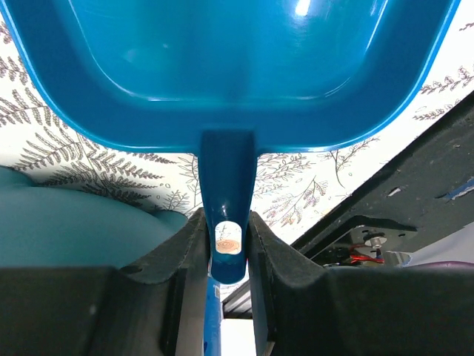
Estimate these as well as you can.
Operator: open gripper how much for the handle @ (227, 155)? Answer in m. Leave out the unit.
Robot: 0.017
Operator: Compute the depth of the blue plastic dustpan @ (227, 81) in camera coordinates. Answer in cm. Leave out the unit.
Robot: 11.0
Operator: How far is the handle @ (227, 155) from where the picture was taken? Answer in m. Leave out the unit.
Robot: 0.102
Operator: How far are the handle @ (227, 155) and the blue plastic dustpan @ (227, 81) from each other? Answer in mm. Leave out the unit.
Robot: 30
